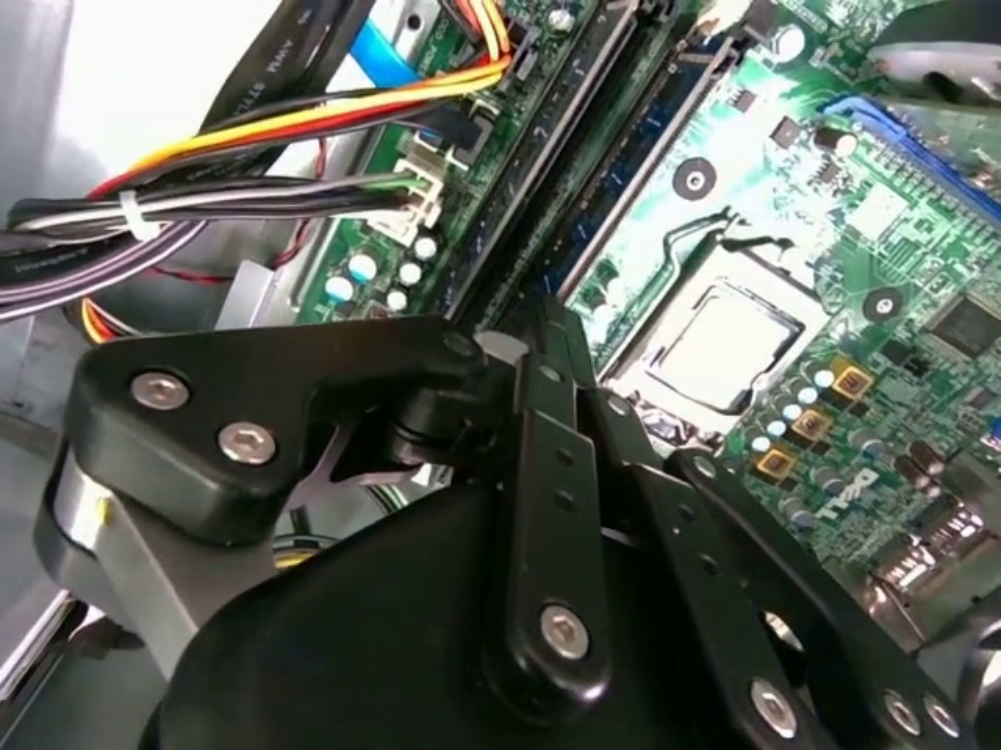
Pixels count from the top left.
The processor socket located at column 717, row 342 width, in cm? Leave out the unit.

5.4

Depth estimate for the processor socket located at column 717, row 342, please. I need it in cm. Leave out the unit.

18.9

